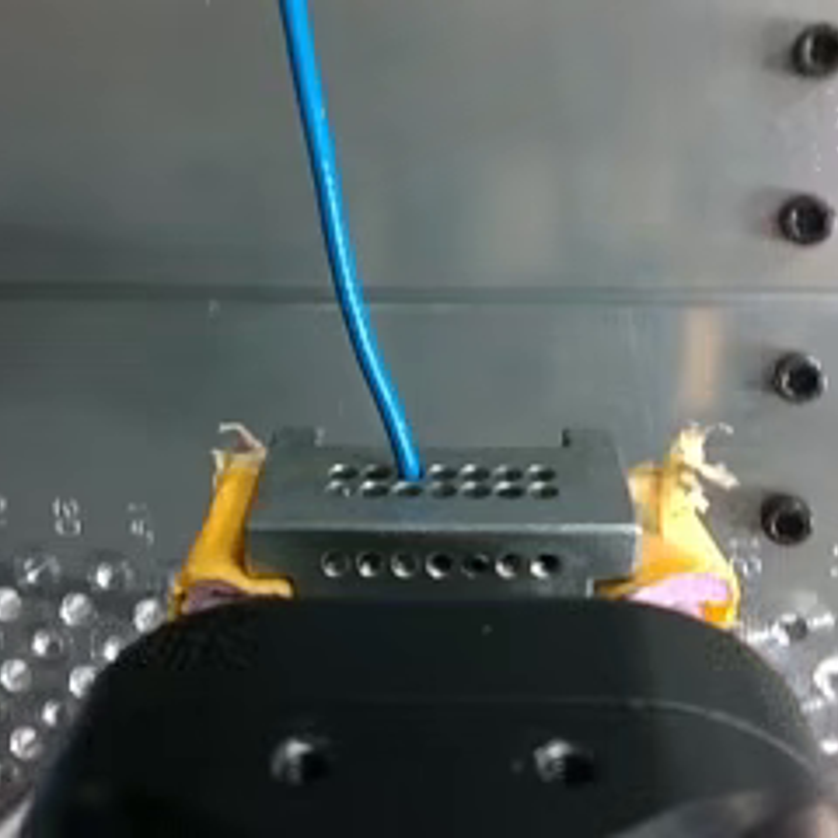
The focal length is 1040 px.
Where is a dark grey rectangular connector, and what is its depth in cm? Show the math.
Position in the image: (515, 525)
Opposite edges: (253, 513), (630, 513)
Span in pixels = 630 − 253 = 377 px
Physical span ≈ 4.2 cm
Distance from the camera = focal length × physical span ÷ span in pixels = 1040 × 4.2 ÷ 377 = 11.6 cm
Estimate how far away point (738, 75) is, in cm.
19.6
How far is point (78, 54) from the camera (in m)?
0.224
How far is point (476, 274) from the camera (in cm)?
21.7
